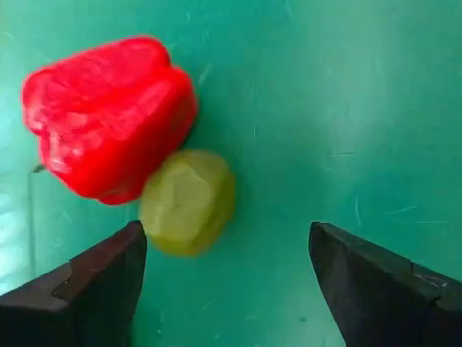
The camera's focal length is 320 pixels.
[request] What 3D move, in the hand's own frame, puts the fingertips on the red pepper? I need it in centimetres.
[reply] For the tool tip to get to the red pepper, move it 4.7 cm left, 4.2 cm up and 3.6 cm forward.
